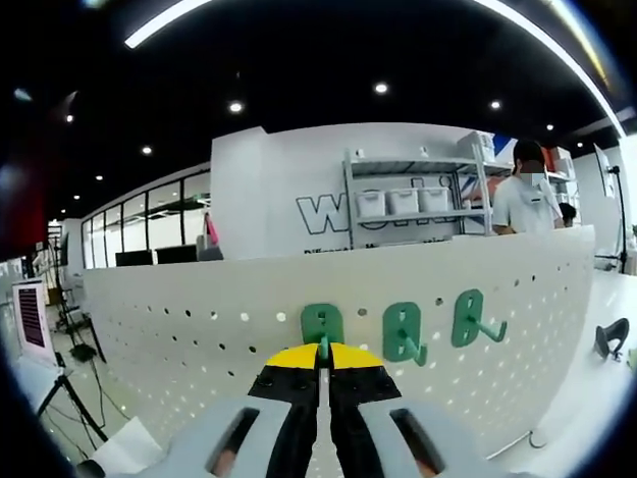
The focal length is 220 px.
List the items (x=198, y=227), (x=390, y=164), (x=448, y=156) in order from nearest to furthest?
(x=390, y=164)
(x=448, y=156)
(x=198, y=227)

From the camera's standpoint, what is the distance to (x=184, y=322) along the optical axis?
13.7cm

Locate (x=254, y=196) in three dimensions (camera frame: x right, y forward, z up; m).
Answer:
(-0.757, 2.432, 0.506)

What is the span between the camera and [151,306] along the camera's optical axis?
141 mm

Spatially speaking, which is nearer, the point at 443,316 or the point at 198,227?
the point at 443,316

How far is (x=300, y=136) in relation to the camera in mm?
2541

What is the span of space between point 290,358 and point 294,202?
2.524m

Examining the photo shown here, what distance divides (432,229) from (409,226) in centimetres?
32.3

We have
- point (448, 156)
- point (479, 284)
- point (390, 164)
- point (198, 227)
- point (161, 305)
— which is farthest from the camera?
point (198, 227)

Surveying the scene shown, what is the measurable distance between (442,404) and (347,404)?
0.458ft

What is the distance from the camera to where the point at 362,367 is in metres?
0.085

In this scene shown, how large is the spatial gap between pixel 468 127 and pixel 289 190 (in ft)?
9.227

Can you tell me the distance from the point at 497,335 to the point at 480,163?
8.164 feet

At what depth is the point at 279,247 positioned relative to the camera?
8.378 feet

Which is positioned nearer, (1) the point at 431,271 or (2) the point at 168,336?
(1) the point at 431,271

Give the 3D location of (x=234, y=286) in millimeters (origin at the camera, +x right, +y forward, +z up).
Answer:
(-55, 132, -31)

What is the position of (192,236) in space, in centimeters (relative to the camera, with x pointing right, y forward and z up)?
(-215.3, 322.7, 4.6)

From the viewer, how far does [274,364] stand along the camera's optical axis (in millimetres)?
83

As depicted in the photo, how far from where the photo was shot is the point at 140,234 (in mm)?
3389

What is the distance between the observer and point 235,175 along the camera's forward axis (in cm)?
242.7

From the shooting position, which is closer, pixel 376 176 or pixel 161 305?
pixel 161 305

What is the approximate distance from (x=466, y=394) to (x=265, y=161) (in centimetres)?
276.6

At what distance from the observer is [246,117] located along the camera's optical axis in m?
2.508
